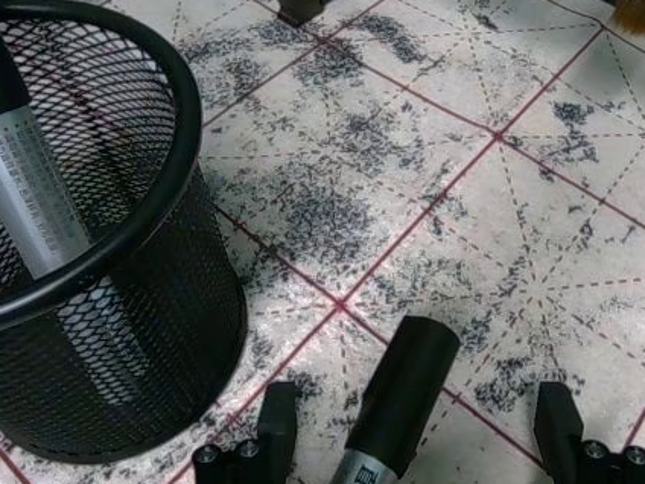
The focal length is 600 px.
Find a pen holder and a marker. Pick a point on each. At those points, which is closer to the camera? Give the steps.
Pen holder: at (102, 363), depth ≈ 13.1 cm
Marker: at (396, 419), depth ≈ 16.9 cm
Compare the depths: 13.1 < 16.9
Closer to the camera: pen holder
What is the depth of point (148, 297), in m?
0.127
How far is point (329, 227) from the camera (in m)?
0.222
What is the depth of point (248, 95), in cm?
26.1
